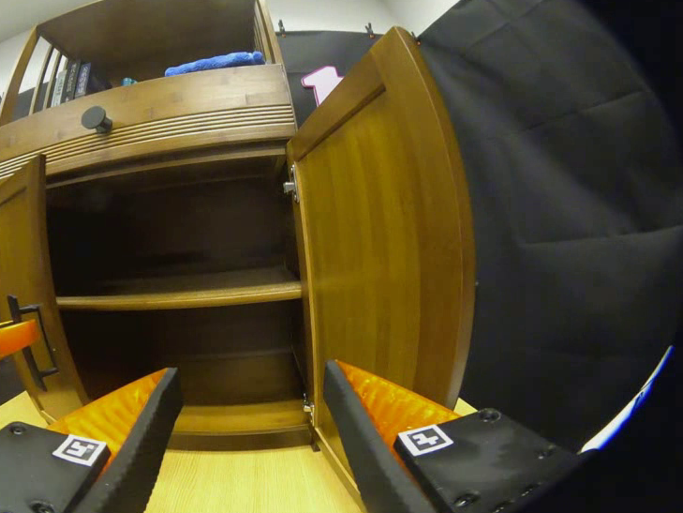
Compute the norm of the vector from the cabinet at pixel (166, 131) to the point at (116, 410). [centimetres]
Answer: roughly 40.8cm
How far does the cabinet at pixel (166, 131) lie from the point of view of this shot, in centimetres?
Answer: roughly 33.6cm
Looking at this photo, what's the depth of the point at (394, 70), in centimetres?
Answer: roughly 15.1cm
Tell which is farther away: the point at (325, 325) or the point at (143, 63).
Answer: the point at (143, 63)
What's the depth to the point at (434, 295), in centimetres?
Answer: roughly 17.1cm
